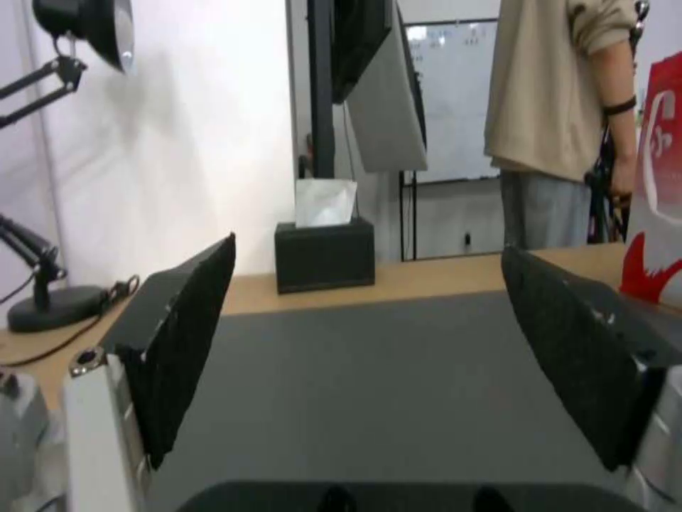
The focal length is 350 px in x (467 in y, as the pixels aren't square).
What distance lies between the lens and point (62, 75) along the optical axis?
58.8 centimetres

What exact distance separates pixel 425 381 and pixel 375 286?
0.329 metres

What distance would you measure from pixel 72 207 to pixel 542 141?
4.422 feet

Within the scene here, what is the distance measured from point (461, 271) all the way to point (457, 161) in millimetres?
2326

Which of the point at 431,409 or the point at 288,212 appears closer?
the point at 431,409

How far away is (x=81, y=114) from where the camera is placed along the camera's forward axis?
2.476 ft

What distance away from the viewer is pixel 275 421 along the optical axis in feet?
1.206

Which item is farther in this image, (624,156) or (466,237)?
(466,237)

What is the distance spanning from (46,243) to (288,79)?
533 millimetres

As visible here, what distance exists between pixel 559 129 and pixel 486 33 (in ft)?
6.561

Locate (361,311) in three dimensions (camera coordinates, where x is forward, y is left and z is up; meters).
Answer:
(0.623, -0.037, -0.072)

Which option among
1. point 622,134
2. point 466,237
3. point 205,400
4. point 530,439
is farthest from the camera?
point 466,237

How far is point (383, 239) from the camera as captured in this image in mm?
3090

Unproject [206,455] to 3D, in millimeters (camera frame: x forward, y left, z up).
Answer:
(324, 128, -140)

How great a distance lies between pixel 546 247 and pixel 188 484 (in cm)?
125.6

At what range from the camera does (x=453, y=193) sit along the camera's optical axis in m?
3.076

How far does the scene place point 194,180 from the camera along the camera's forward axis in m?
0.799

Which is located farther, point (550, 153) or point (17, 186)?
point (550, 153)

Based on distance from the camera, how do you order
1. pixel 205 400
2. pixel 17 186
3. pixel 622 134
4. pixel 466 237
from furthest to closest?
pixel 466 237
pixel 622 134
pixel 17 186
pixel 205 400

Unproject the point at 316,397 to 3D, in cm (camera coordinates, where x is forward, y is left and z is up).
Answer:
(40.5, 2.9, -12.4)

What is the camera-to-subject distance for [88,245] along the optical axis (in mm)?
796

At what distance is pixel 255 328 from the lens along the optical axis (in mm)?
579

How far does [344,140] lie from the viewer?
110.75 inches
